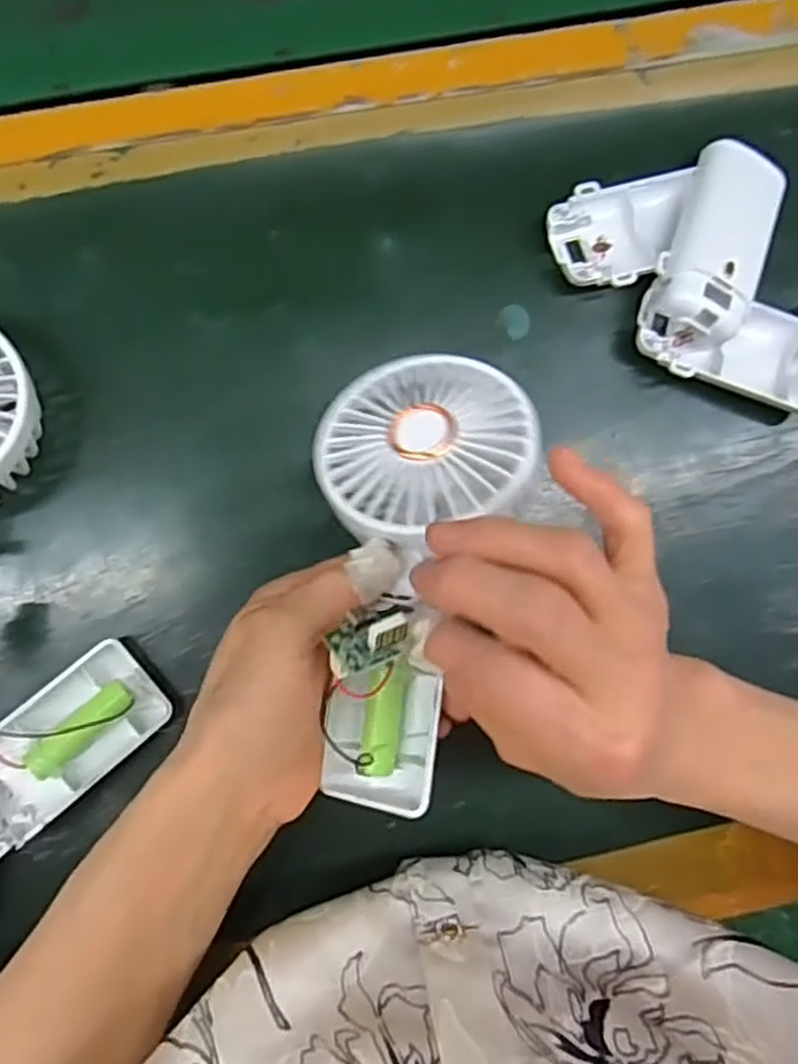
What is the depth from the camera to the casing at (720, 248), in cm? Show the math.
Edges: (740, 141), (657, 359)
Real size across the view ≈ 10.7 cm
Size in the image = √((740 - 657)² + (359 - 141)²) = 233 px
Focal length ≈ 750 px
Distance from the camera = focal length × real size / size in the image = 750 × 10.7 / 233 = 34.4 cm
